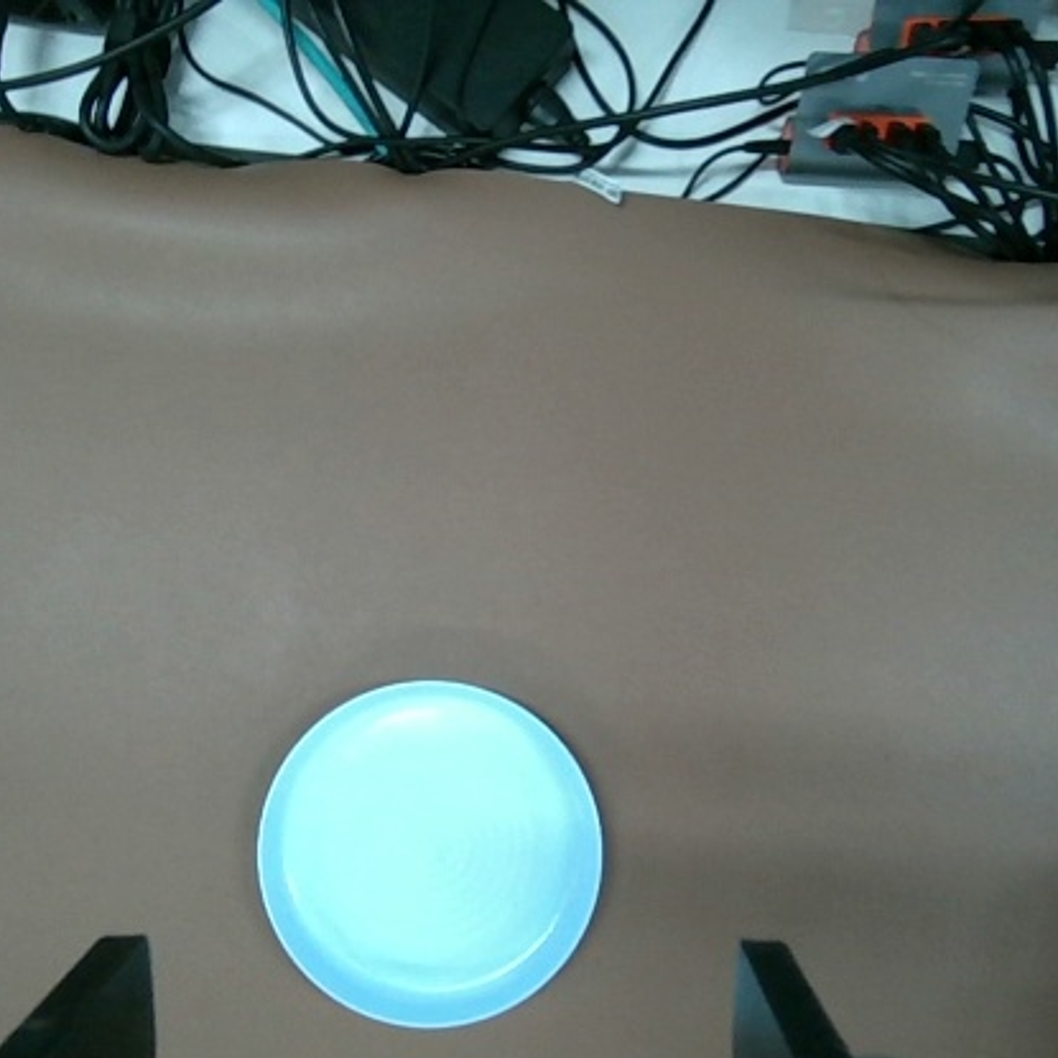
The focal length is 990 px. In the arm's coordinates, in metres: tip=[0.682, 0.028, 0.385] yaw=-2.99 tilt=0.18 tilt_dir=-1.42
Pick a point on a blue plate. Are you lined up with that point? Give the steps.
Blue plate: at (432, 847)
Where the gripper would land: (489, 800)
Error right in the image: about -0.031 m
Error up in the image: about -0.026 m
Image right, in the arm's axes = (cos(yaw), sin(yaw)) = (cos(-2.99), sin(-2.99)) = (-0.989, -0.151)
Image up, in the arm's axes = (-sin(yaw), cos(yaw)) = (0.151, -0.989)
Move = error right * image right + error up * image up = -0.031 * (-0.989, -0.151) + (-0.026) * (0.151, -0.989) = (0.027, 0.030) m
New position = tip + move = (0.682, 0.028) + (0.027, 0.030) = (0.709, 0.058) m
Length of the move = sqrt(0.027^2 + 0.030^2) = 0.040 m
Lined up (within 0.02 m)? 0.040 >= 0.02, so no
